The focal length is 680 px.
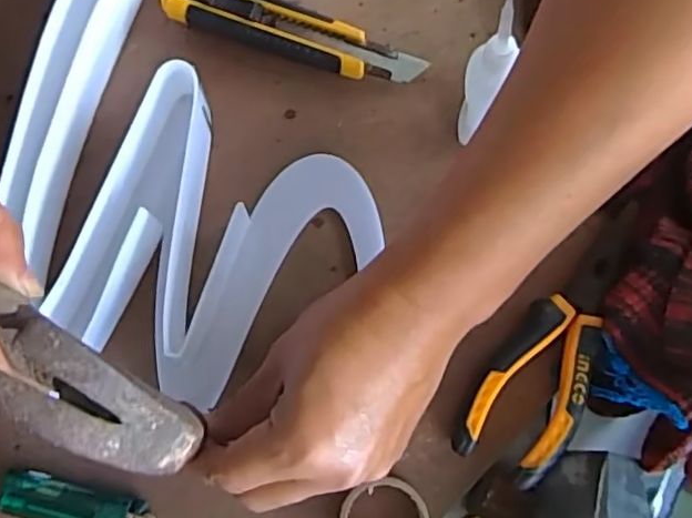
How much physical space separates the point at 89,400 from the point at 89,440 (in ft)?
0.045

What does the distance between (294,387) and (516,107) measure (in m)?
0.148

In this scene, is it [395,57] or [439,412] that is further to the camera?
[395,57]

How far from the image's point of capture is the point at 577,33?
24.4cm

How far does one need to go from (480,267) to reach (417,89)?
161mm

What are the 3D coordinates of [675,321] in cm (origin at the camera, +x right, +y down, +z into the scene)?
(15.8, 3.0, 33.1)

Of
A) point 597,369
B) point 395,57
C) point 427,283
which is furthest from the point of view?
point 395,57

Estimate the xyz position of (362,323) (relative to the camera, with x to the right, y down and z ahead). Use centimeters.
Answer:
(0.7, 2.8, 29.0)

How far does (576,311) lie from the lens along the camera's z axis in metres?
0.354

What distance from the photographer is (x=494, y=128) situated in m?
0.281

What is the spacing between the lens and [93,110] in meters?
0.394

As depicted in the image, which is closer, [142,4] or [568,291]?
[568,291]

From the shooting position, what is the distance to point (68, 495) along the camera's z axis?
338 mm

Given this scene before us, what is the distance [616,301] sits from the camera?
346 mm

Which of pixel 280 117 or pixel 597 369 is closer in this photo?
pixel 597 369

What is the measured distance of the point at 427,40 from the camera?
41.1cm

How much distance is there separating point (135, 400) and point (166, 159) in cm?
19.9

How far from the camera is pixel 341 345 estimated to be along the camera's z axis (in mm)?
290

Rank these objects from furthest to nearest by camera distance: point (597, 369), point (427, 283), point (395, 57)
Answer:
point (395, 57)
point (597, 369)
point (427, 283)

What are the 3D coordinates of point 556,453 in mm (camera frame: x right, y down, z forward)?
(104, 96, 337)

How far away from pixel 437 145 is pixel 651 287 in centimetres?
13.7

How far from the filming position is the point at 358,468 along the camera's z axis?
29.6 cm

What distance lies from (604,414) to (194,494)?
8.88 inches
